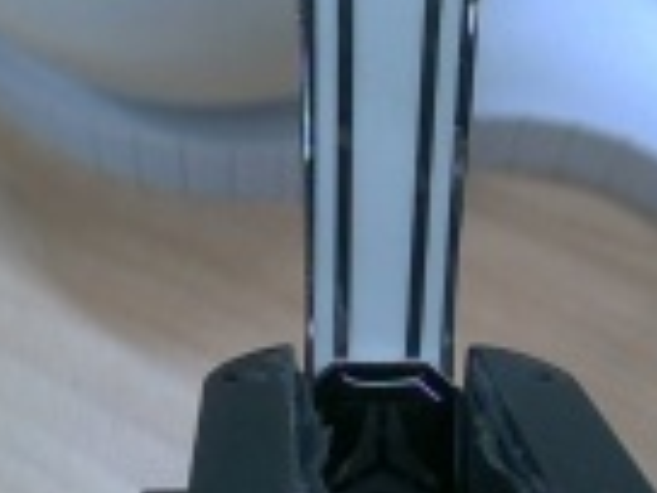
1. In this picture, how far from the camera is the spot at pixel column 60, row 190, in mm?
225 mm.
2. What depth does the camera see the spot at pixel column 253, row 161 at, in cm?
21.7 cm.
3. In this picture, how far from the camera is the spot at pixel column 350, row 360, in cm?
9.8 cm.
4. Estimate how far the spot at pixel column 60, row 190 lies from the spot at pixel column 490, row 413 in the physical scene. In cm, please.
15.3 cm.
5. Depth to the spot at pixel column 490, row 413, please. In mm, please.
92 mm.
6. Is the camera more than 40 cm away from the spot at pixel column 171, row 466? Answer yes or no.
No.
